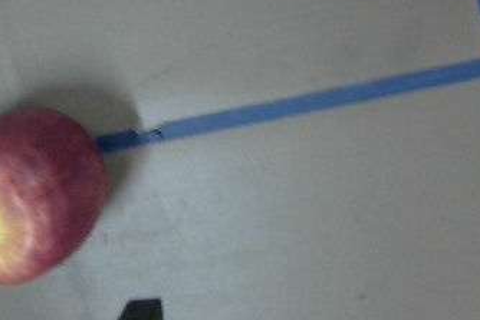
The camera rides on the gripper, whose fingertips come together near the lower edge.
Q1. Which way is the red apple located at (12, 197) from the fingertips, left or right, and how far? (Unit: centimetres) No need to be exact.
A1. 14 cm to the left to line up with the red apple located at (12, 197).

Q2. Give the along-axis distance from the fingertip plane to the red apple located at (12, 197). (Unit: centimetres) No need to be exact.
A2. Something like 12 cm.

